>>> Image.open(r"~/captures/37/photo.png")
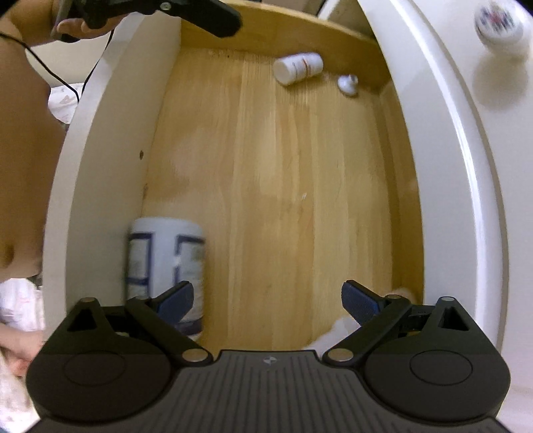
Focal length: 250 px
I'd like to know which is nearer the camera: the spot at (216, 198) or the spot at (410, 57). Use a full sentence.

For the spot at (216, 198) versus the spot at (410, 57), closer to the camera is the spot at (410, 57).

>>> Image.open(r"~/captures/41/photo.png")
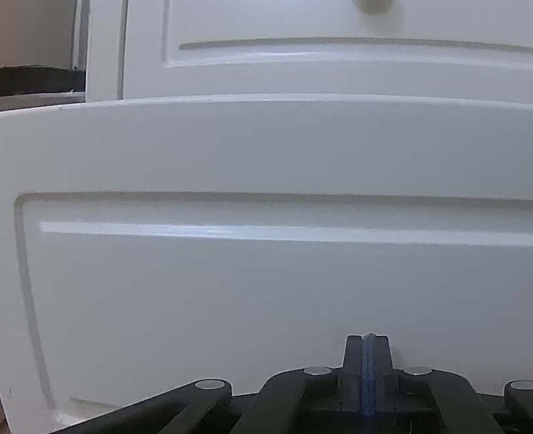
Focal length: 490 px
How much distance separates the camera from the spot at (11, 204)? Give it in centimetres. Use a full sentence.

The photo places the spot at (11, 204) at a depth of 20.5 cm.

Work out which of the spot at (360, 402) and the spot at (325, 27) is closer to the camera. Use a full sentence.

Comparing the spot at (360, 402) with the spot at (325, 27), the nearer to the camera is the spot at (360, 402).

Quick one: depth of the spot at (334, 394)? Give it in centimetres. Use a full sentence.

From the viewpoint of this photo, the spot at (334, 394) is 10.3 cm away.

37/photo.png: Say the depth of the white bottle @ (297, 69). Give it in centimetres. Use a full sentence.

The depth at the white bottle @ (297, 69) is 23.7 cm.

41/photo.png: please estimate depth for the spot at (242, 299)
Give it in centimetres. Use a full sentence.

Relative to the camera, the spot at (242, 299) sits at a depth of 18.9 cm.

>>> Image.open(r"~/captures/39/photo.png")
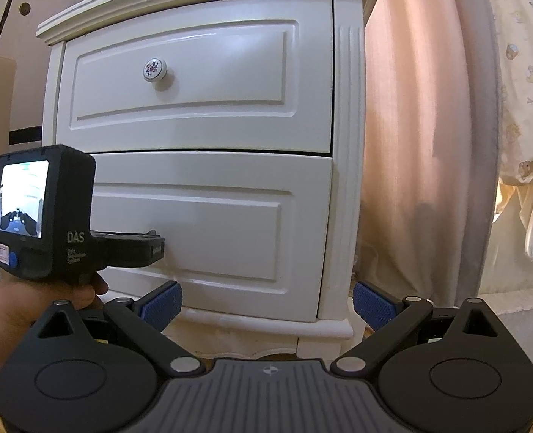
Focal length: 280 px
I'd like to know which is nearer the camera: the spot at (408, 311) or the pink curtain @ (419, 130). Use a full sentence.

Looking at the spot at (408, 311) and the pink curtain @ (419, 130), what sits nearer the lens is the spot at (408, 311).

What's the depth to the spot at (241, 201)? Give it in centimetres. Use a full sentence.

The spot at (241, 201) appears at a camera distance of 29.3 cm.

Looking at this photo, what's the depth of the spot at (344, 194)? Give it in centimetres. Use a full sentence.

The distance between the lens and the spot at (344, 194) is 28.3 cm.

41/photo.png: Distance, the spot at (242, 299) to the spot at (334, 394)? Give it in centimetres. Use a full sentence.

The Euclidean distance from the spot at (242, 299) to the spot at (334, 394) measures 9.0 cm.

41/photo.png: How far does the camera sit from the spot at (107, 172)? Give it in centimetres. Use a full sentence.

The distance from the camera to the spot at (107, 172) is 19.1 cm.

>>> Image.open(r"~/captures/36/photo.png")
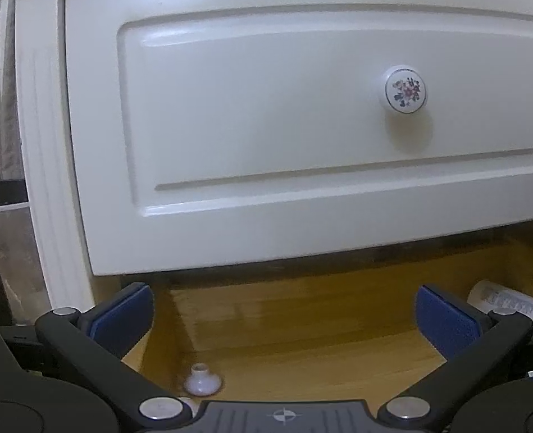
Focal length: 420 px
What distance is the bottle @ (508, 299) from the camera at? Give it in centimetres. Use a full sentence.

From the lens, the bottle @ (508, 299) is about 34.4 cm away.

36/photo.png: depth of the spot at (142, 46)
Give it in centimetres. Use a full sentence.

The depth of the spot at (142, 46) is 22.1 cm.

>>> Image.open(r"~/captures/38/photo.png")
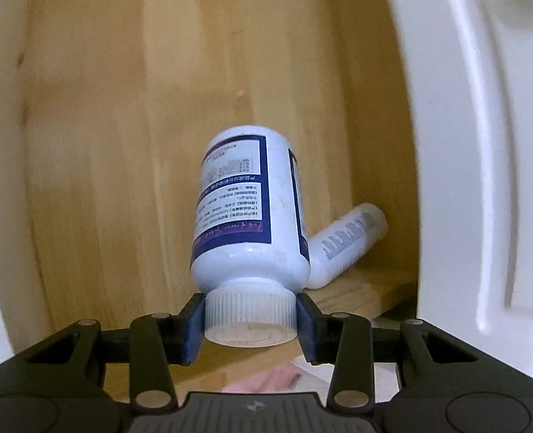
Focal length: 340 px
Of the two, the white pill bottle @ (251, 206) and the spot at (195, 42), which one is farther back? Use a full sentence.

Given the white pill bottle @ (251, 206) and the spot at (195, 42), the farther one from the lens is the spot at (195, 42).

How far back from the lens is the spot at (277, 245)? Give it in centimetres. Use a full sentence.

In this image, the depth of the spot at (277, 245) is roughly 12.6 cm.

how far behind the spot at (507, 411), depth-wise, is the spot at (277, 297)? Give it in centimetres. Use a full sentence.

Compared with the spot at (507, 411), the spot at (277, 297) is farther from the lens by 7.6 cm.

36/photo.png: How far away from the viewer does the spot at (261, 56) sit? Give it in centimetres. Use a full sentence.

From where the picture was taken, the spot at (261, 56) is about 22.8 cm away.

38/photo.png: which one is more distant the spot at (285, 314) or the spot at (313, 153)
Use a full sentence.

Checking the spot at (285, 314) against the spot at (313, 153), the farther from the camera turns out to be the spot at (313, 153).

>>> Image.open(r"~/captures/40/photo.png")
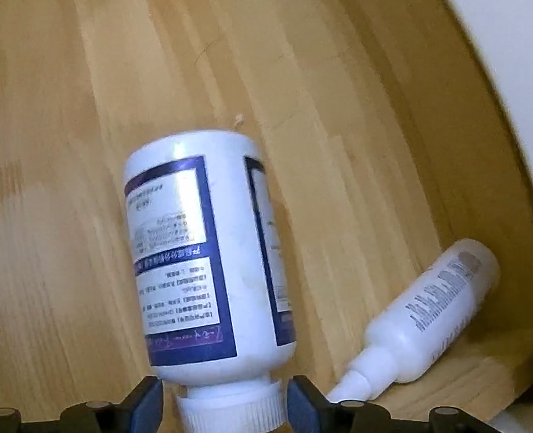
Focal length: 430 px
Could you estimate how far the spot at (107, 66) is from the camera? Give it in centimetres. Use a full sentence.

Relative to the camera, the spot at (107, 66) sits at a depth of 21.8 cm.

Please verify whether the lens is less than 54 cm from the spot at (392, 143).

Yes

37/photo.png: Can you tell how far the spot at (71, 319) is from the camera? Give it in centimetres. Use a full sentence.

Looking through the camera, the spot at (71, 319) is about 6.1 cm away.

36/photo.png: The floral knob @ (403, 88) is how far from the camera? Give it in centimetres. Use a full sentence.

The depth of the floral knob @ (403, 88) is 21.7 cm.

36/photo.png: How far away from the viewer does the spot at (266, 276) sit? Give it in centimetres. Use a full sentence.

The spot at (266, 276) is at a depth of 37.6 cm.

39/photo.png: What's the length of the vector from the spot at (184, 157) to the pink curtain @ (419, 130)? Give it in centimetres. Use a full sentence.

The estimated distance from the pink curtain @ (419, 130) to the spot at (184, 157) is 69.4 cm.

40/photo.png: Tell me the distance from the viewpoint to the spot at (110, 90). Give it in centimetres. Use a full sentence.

The distance from the camera to the spot at (110, 90) is 21.4 cm.

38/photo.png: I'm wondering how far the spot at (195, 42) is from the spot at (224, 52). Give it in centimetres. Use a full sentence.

The vector from the spot at (224, 52) to the spot at (195, 42) has a length of 2.4 cm.

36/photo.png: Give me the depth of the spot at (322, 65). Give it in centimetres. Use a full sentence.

The spot at (322, 65) is at a depth of 23.1 cm.

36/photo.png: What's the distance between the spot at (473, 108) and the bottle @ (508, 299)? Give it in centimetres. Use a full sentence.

Taking depth into account, the spot at (473, 108) and the bottle @ (508, 299) are 20.4 cm apart.

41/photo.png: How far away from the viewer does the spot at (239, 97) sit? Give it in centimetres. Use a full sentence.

The photo places the spot at (239, 97) at a depth of 17.8 cm.

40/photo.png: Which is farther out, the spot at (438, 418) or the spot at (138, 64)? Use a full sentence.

Between the spot at (438, 418) and the spot at (138, 64), the more distant from the lens is the spot at (138, 64).

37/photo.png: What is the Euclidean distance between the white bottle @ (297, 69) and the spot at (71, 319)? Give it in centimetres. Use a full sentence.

The distance from the white bottle @ (297, 69) to the spot at (71, 319) is 29.2 cm.

